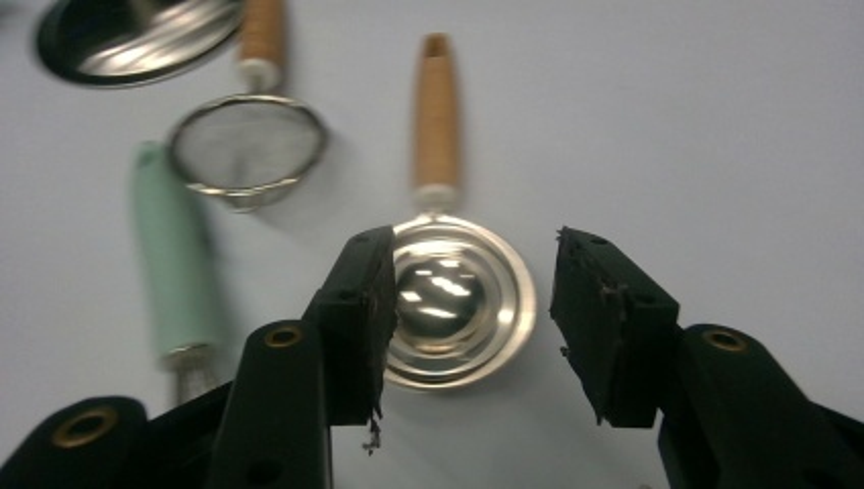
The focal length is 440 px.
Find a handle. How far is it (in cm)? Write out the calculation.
Pixel: (437, 123)
Endpoints: (416, 122), (457, 122)
Size in pixels = 457 - 416 = 41 px
True size ≈ 2.0 cm
Distance from the camera = focal length × true size / size in pixels = 440 × 2.0 / 41 = 21.5 cm
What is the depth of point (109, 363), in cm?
18.0
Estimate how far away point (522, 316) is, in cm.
16.6
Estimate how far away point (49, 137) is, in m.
0.245
